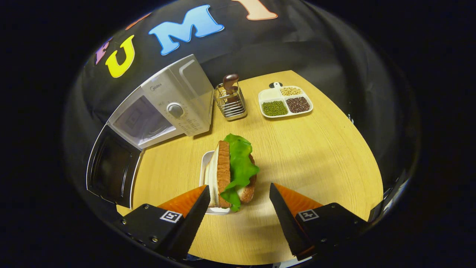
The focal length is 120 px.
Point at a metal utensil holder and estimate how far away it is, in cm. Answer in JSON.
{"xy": [233, 111], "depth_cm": 34.5}
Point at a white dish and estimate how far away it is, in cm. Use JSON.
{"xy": [270, 95], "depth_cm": 37.0}
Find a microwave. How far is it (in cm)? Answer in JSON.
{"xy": [164, 111], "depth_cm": 26.3}
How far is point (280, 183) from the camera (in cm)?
21.2
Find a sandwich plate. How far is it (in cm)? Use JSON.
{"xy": [205, 157], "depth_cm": 26.7}
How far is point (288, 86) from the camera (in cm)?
36.4
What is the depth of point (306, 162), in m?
0.22
